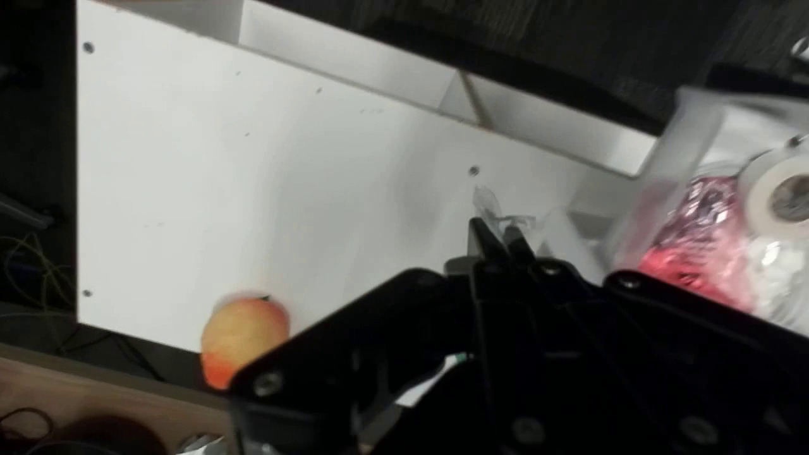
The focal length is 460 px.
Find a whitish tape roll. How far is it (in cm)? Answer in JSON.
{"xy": [773, 179], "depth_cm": 28.6}
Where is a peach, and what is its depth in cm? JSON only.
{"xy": [245, 330], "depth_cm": 39.0}
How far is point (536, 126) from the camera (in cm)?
65.0
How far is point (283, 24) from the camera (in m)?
0.604
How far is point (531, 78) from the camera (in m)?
1.091
